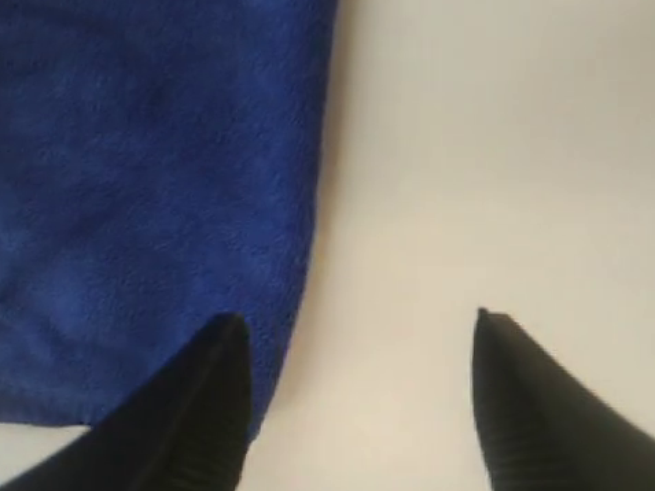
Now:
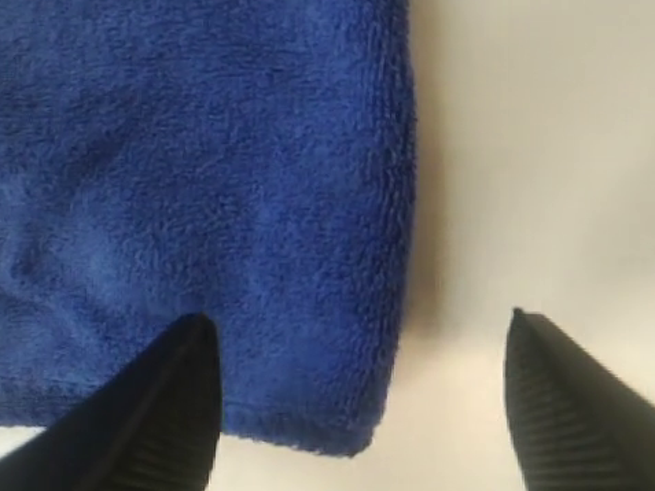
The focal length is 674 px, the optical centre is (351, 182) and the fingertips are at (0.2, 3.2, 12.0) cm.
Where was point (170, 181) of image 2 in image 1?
[135, 252]
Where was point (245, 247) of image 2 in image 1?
[181, 306]
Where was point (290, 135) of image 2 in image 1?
[228, 234]
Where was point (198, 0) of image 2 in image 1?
[180, 139]
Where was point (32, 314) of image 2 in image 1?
out of view
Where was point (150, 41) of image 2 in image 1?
[141, 157]
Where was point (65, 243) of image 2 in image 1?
[41, 284]
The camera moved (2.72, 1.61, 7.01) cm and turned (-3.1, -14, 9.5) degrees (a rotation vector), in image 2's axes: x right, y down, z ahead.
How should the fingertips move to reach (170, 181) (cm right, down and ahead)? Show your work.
Match in image 1: (135, 252)
Lens distortion: small
With the camera's turn undone = (135, 252) rotated by (3.1, 14, -9.5) degrees = (317, 233)
Shift in x = 317 - 170 = 147 px
Pixels from centre = 317 - 351 = -34 px
Depth = (focal length * move right - pixels from centre * move ahead) / shift = (674 * 2.72 - (-34) * 7.01) / 147 = (1833.28 - (-238.34)) / 147 = 2071.62 / 147 = 14.1 cm
Right of the camera = (x - centre x) * depth / focal length = (170 - 351) * 14.1 / 674 = -3.8 cm
Down from the camera = (y - centre y) * depth / focal length = (181 - 182) * 14.1 / 674 = 0.0 cm
Offset = (right, down, depth) - fingertips = (-3.8, 0.0, 14.1) - (0.2, 3.2, 12.0) = (-4.0, -3.2, 2.1) cm
Would the fingertips close on that exact spot? no
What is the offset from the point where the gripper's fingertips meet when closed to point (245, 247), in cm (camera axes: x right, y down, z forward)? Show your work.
Match in image 1: (181, 306)
Lens distortion: small
With the camera's turn undone = (181, 306) rotated by (3.1, 14, -9.5) degrees = (368, 278)
Shift in x = 368 - 245 = 123 px
Pixels from centre = 368 - 351 = 17 px
Depth = (focal length * move right - pixels from centre * move ahead) / shift = (674 * 2.72 - 17 * 7.01) / 123 = (1833.28 - 119.17) / 123 = 1714.11 / 123 = 13.9 cm
Right of the camera = (x - centre x) * depth / focal length = (245 - 351) * 13.9 / 674 = -2.2 cm
Down from the camera = (y - centre y) * depth / focal length = (247 - 182) * 13.9 / 674 = 1.3 cm
Offset = (right, down, depth) - fingertips = (-2.2, 1.3, 13.9) - (0.2, 3.2, 12.0) = (-2.4, -1.9, 1.9) cm
Would the fingertips close on that exact spot? no
